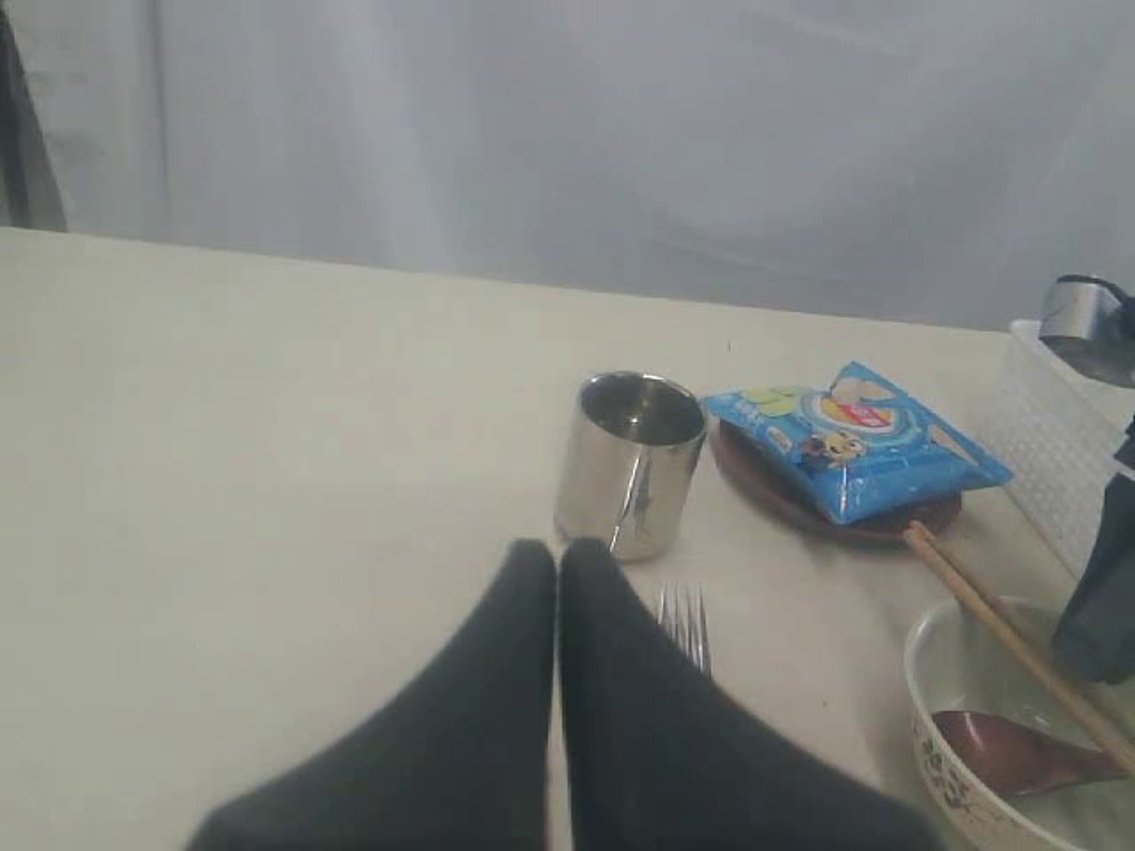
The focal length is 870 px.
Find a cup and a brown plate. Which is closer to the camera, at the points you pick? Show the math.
Cup: pixel (625, 465), depth ≈ 42.4 cm
Brown plate: pixel (781, 495), depth ≈ 50.8 cm
Depths: 42.4 < 50.8
Closer: cup
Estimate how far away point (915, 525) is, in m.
0.429
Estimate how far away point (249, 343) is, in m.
0.597
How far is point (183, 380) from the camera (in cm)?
54.9
